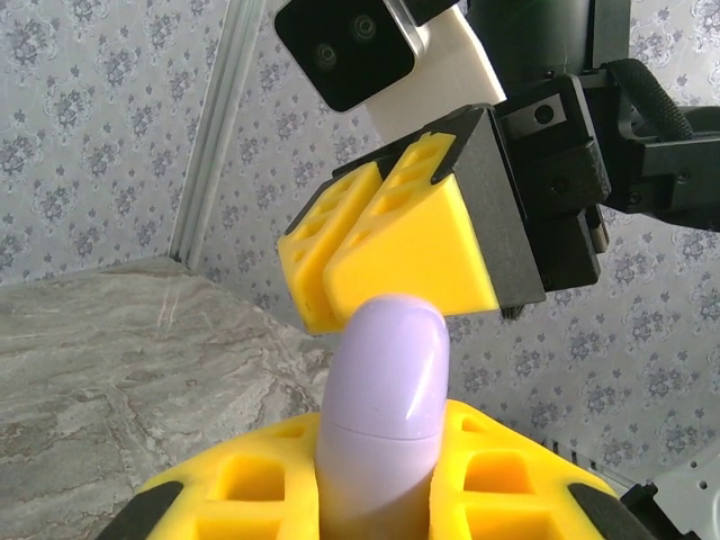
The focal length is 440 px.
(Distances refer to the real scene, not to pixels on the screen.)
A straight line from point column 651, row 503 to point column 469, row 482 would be 38.4 cm long.
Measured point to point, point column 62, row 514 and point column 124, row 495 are 4.3 cm apart.
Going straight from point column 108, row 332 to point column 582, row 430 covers 68.9 cm.
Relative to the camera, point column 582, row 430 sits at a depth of 67.6 cm.
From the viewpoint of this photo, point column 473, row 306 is 10.5 cm away.
